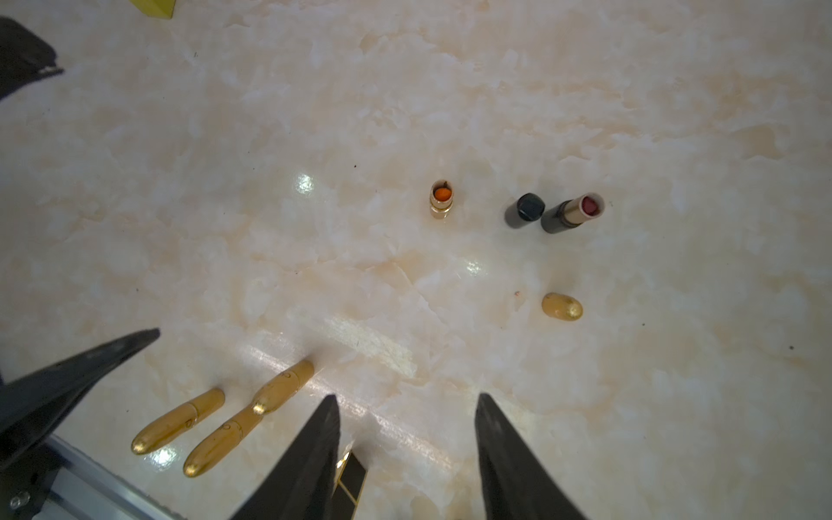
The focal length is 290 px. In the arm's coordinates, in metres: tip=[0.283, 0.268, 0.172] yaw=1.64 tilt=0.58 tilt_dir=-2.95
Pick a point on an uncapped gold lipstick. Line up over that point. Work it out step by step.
Uncapped gold lipstick: at (441, 199)
Going straight down, the gripper lands at: (422, 334)
Gap right in the picture: about 0.015 m
Gap up in the picture: about 0.097 m
Picture right, in the arm's axes = (cos(yaw), sin(yaw)) = (cos(1.64), sin(1.64)) = (-0.069, 0.998)
Picture up, in the arm's axes = (-sin(yaw), cos(yaw)) = (-0.998, -0.069)
Move = gap right * picture right + gap up * picture up = 0.015 * (-0.069, 0.998) + 0.097 * (-0.998, -0.069) = (-0.098, 0.008) m
Target = tip + move = (0.283, 0.268) + (-0.098, 0.008) = (0.185, 0.276) m
Length of the move = sqrt((-0.098)^2 + 0.008^2) = 0.098 m
Lined up to begin with (within 0.02 m)? 0.098 >= 0.02, so no
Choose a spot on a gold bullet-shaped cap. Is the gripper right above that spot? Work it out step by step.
Gold bullet-shaped cap: at (562, 306)
Going straight down, the gripper lands at: (422, 334)
Gap right in the picture: about 0.106 m
Gap up in the picture: about 0.026 m
Picture right, in the arm's axes = (cos(yaw), sin(yaw)) = (cos(1.64), sin(1.64)) = (-0.069, 0.998)
Picture up, in the arm's axes = (-sin(yaw), cos(yaw)) = (-0.998, -0.069)
Move = gap right * picture right + gap up * picture up = 0.106 * (-0.069, 0.998) + 0.026 * (-0.998, -0.069) = (-0.033, 0.104) m
Target = tip + move = (0.283, 0.268) + (-0.033, 0.104) = (0.250, 0.372) m
Length of the move = sqrt((-0.033)^2 + 0.104^2) = 0.109 m
Lined up (within 0.02 m)? 0.109 >= 0.02, so no
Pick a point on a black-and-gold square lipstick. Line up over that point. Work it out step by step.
Black-and-gold square lipstick: at (352, 477)
Going straight down, the gripper lands at: (422, 334)
Gap right in the picture: about -0.055 m
Gap up in the picture: about -0.102 m
Picture right, in the arm's axes = (cos(yaw), sin(yaw)) = (cos(1.64), sin(1.64)) = (-0.069, 0.998)
Picture up, in the arm's axes = (-sin(yaw), cos(yaw)) = (-0.998, -0.069)
Move = gap right * picture right + gap up * picture up = -0.055 * (-0.069, 0.998) + (-0.102) * (-0.998, -0.069) = (0.106, -0.048) m
Target = tip + move = (0.283, 0.268) + (0.106, -0.048) = (0.389, 0.220) m
Length of the move = sqrt(0.106^2 + (-0.048)^2) = 0.116 m
Lined up to begin with (within 0.02 m)? 0.116 >= 0.02, so no
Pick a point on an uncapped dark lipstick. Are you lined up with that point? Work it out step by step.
Uncapped dark lipstick: at (570, 212)
Going straight down, the gripper lands at: (422, 334)
Gap right in the picture: about 0.106 m
Gap up in the picture: about 0.088 m
Picture right, in the arm's axes = (cos(yaw), sin(yaw)) = (cos(1.64), sin(1.64)) = (-0.069, 0.998)
Picture up, in the arm's axes = (-sin(yaw), cos(yaw)) = (-0.998, -0.069)
Move = gap right * picture right + gap up * picture up = 0.106 * (-0.069, 0.998) + 0.088 * (-0.998, -0.069) = (-0.095, 0.100) m
Target = tip + move = (0.283, 0.268) + (-0.095, 0.100) = (0.188, 0.368) m
Length of the move = sqrt((-0.095)^2 + 0.100^2) = 0.138 m
Lined up (within 0.02 m)? 0.138 >= 0.02, so no
